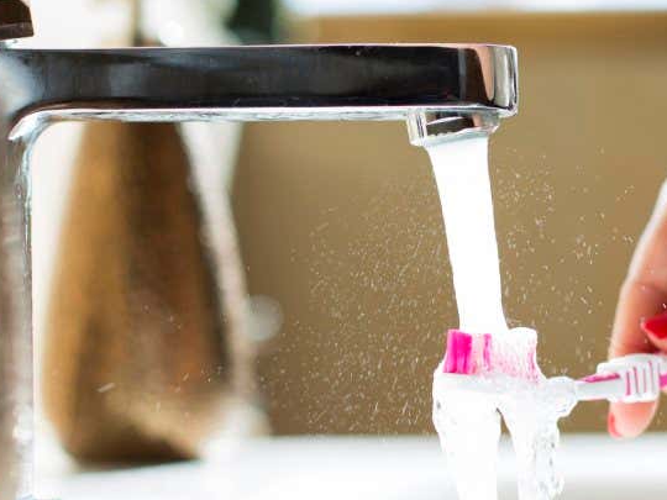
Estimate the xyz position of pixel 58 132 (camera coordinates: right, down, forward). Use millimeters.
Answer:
(-121, -52, 686)

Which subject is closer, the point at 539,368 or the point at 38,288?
the point at 539,368

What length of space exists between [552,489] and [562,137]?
22cm

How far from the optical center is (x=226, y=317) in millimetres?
633

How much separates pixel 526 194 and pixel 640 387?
75 millimetres

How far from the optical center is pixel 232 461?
2.12ft

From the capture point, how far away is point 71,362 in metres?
0.63

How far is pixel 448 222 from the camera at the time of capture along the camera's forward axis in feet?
1.38

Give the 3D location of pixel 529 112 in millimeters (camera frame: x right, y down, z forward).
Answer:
(88, -62, 674)

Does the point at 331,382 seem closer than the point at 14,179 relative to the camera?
No

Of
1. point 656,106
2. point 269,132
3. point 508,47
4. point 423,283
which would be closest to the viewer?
point 508,47

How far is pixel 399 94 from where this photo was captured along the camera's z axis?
39 cm

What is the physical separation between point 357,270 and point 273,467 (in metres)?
0.14

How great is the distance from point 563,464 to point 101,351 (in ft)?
0.65

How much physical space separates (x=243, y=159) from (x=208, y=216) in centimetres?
10

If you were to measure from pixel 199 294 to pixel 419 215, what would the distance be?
15cm

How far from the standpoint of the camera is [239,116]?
1.35 feet

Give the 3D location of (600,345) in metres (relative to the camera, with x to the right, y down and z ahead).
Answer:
(0.10, 0.04, 0.55)

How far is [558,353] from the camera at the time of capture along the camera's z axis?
51 cm

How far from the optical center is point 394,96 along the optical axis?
39cm

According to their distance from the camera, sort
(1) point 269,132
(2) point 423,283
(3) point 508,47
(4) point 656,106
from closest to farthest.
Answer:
(3) point 508,47, (2) point 423,283, (1) point 269,132, (4) point 656,106

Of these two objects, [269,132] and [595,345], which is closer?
[595,345]

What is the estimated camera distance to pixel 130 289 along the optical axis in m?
0.63
